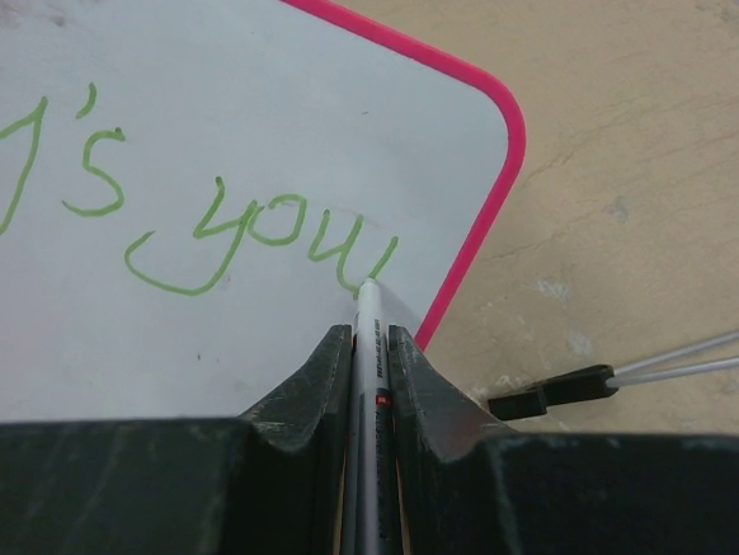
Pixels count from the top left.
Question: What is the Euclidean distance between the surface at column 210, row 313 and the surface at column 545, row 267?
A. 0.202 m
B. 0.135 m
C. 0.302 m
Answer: A.

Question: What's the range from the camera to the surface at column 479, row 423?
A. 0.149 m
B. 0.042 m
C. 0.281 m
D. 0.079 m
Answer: D.

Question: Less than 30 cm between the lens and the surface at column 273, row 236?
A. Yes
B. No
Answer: A.

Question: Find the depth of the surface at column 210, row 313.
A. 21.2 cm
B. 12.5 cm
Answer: A.

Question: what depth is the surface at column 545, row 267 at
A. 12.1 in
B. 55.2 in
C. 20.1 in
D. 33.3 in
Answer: A.

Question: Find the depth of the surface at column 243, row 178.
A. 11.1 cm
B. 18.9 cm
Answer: B.

